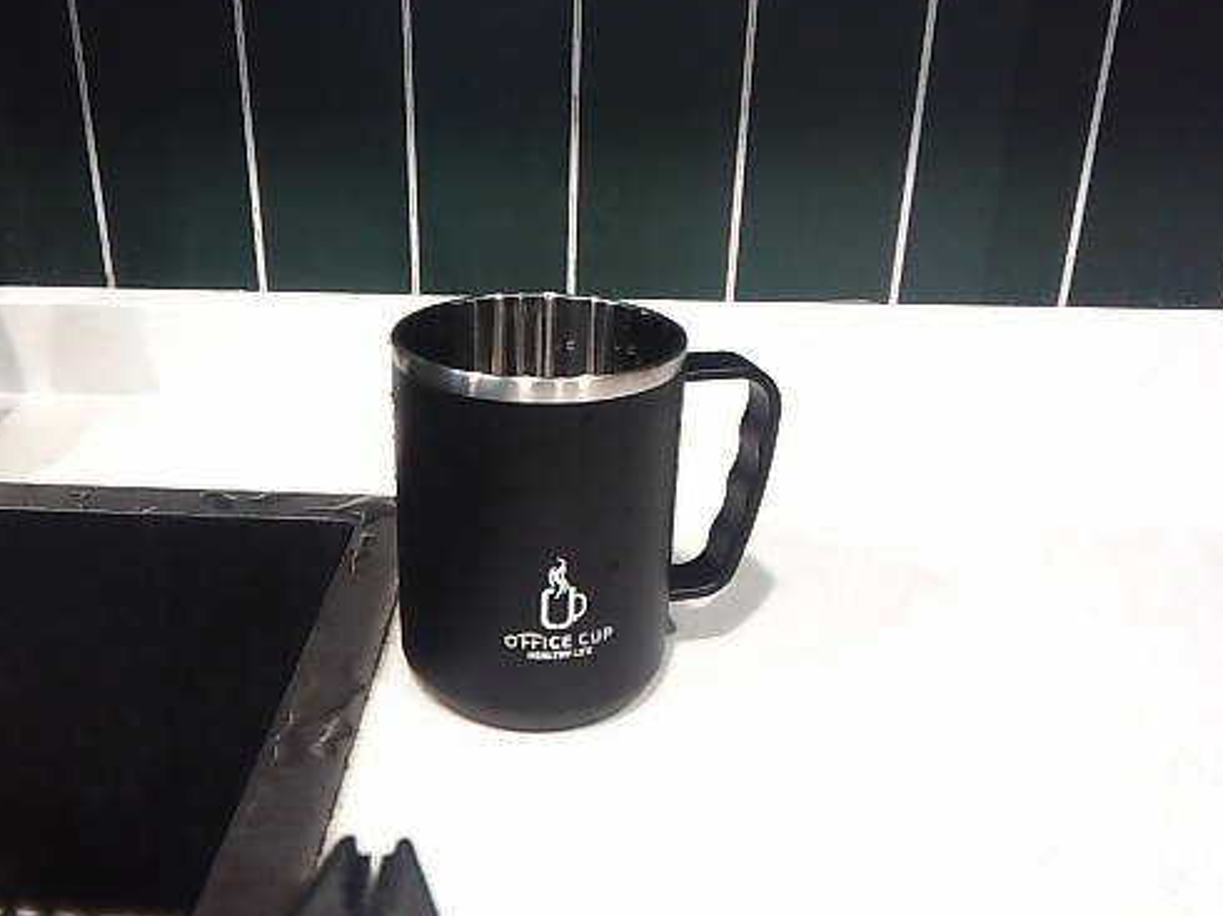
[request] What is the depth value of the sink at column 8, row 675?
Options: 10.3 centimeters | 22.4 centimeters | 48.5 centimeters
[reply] 48.5 centimeters
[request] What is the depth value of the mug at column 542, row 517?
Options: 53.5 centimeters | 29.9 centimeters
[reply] 29.9 centimeters
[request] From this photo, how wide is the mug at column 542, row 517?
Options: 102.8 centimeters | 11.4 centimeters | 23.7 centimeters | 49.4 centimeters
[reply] 11.4 centimeters
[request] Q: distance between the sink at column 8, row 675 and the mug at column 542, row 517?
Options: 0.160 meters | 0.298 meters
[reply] 0.298 meters
